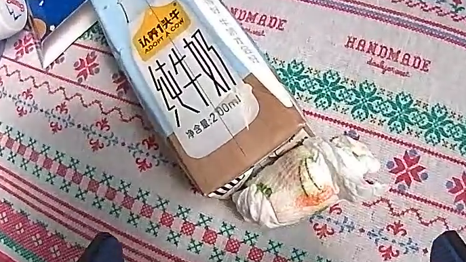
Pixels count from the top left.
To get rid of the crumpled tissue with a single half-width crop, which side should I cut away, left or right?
right
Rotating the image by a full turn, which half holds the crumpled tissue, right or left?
right
